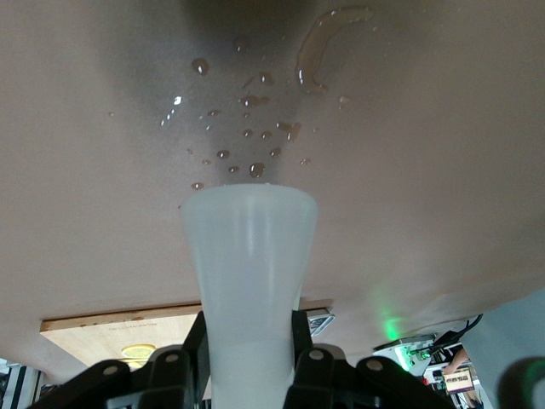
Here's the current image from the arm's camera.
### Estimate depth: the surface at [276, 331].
13.6 centimeters.

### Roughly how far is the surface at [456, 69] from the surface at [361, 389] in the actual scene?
22.1 centimeters.

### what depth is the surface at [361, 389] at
10.4 centimeters.

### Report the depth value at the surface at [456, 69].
22.8 centimeters.

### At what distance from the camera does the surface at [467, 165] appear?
33.0 centimeters.

